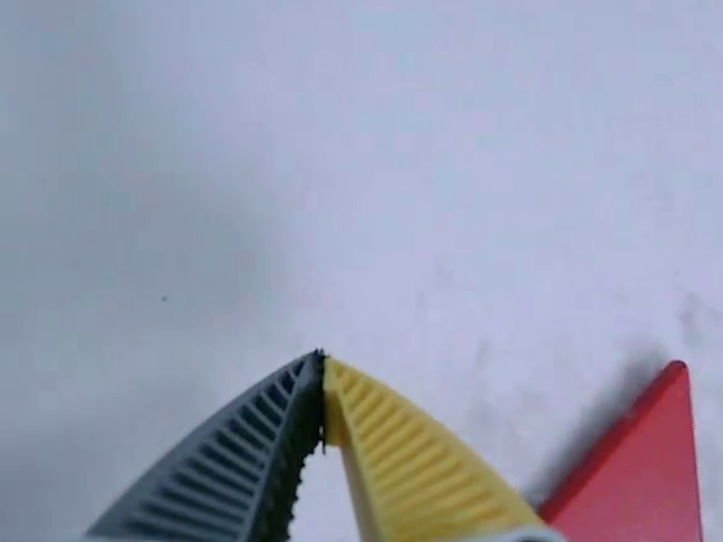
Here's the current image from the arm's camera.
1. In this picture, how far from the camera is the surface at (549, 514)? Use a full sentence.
The surface at (549, 514) has a depth from the camera of 15.8 cm.
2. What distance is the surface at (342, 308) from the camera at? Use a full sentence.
The distance between the lens and the surface at (342, 308) is 16.4 cm.
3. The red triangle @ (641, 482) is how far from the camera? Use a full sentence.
The estimated depth of the red triangle @ (641, 482) from the camera is 15.6 cm.
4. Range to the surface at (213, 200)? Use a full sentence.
The surface at (213, 200) has a depth from the camera of 16.6 cm.
